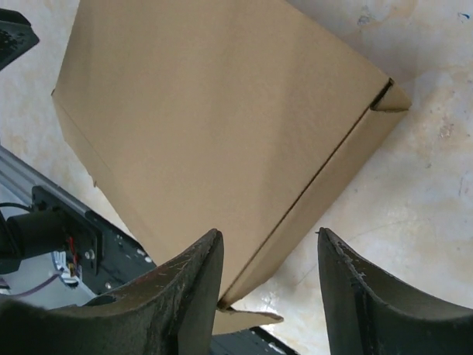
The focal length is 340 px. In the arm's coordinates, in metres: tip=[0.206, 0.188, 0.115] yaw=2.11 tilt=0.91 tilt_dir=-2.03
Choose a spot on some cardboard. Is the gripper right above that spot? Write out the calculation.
Cardboard: pixel (229, 114)
Where the gripper would land: (358, 200)
Error right in the image ≈ -0.057 m
Error up in the image ≈ 0.056 m
Image right, in the arm's axes = (cos(yaw), sin(yaw)) = (cos(2.11), sin(2.11)) = (-0.513, 0.858)
Image up, in the arm's axes = (-sin(yaw), cos(yaw)) = (-0.858, -0.513)
Move = error right · image right + error up · image up = -0.057 · (-0.513, 0.858) + 0.056 · (-0.858, -0.513) = (-0.019, -0.078) m
New position = tip + move = (0.206, 0.188) + (-0.019, -0.078) = (0.187, 0.110) m
Distance to move = √((-0.019)² + (-0.078)²) = 0.080 m
Lined up (within 0.02 m)? 0.080 ≥ 0.02, so no
